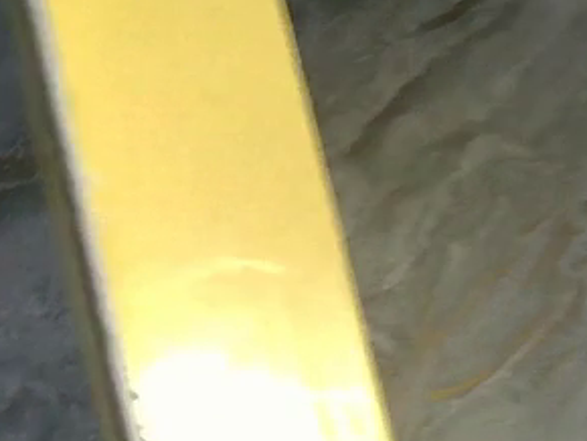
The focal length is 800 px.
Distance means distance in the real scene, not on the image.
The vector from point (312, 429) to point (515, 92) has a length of 7 inches.
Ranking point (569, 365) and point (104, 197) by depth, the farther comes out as point (569, 365).
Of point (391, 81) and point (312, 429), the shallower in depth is point (312, 429).
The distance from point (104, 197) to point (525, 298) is 7 inches.
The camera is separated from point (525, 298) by 8 inches.
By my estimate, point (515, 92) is 9 inches from the camera.
